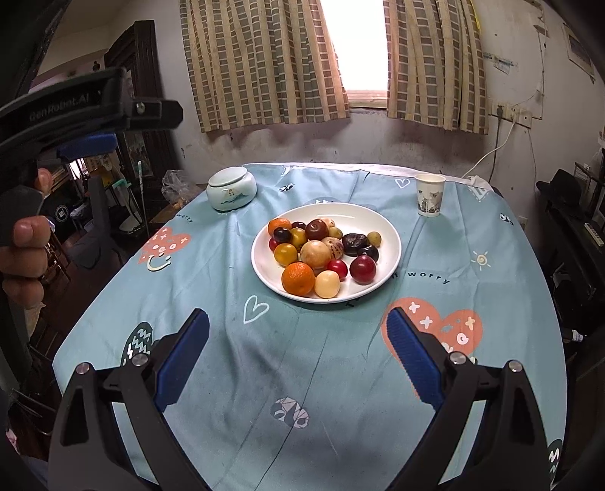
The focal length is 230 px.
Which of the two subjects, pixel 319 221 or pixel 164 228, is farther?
pixel 164 228

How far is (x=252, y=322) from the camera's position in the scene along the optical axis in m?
0.320

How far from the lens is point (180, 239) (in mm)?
507

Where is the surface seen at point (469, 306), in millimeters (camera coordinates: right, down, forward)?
(253, 89, 270)

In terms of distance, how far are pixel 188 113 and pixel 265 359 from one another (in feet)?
5.246

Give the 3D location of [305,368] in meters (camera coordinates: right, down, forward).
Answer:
(0.007, 0.151, 0.260)

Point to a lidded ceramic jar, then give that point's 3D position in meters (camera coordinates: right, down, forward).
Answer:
[231,188], at (-0.167, -0.143, 0.543)

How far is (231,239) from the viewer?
470mm

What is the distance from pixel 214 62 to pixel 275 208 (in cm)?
101.5

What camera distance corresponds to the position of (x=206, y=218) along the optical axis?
0.568 metres

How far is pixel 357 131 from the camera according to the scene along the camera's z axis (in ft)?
3.352

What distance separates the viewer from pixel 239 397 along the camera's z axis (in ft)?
0.771

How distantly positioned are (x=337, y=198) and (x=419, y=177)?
0.203 metres

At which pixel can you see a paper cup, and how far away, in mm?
(429,195), 421 mm

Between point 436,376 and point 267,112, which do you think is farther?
point 267,112

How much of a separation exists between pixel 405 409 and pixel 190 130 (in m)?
1.760

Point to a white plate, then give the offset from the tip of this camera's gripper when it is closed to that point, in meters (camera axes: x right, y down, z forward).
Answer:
[390,264], offset (0.139, -0.008, 0.214)

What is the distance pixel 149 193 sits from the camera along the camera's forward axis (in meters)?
1.516

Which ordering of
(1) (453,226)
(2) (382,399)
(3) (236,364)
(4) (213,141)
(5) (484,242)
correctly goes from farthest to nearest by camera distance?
1. (4) (213,141)
2. (1) (453,226)
3. (5) (484,242)
4. (3) (236,364)
5. (2) (382,399)

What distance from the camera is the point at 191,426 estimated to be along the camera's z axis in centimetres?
20.0
